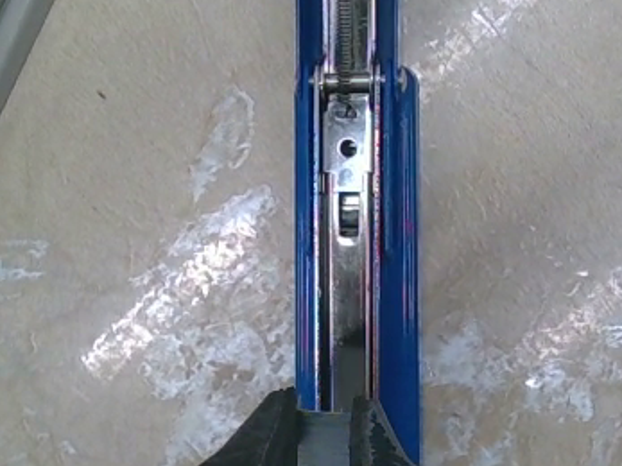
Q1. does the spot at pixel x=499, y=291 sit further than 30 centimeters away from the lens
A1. No

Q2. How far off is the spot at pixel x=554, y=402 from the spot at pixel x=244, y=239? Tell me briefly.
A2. Just about 9.9 centimeters.

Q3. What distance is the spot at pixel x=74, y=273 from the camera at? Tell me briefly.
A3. Maybe 21.0 centimeters.

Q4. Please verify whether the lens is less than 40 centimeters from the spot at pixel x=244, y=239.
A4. Yes

